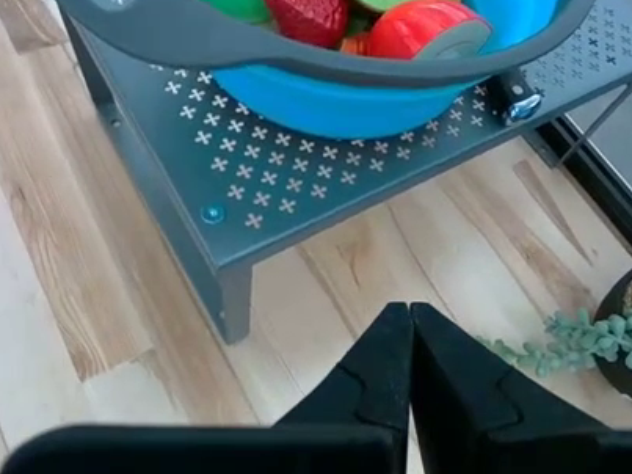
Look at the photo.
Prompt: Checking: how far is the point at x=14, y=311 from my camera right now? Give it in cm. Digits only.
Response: 32.7

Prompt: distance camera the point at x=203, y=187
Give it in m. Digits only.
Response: 0.224

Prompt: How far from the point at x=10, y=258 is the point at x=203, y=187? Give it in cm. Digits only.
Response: 19.1

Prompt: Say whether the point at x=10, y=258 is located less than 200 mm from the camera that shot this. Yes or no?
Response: no

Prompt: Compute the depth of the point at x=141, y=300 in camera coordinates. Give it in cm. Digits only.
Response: 33.9

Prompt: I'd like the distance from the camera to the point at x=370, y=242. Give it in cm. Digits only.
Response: 37.7

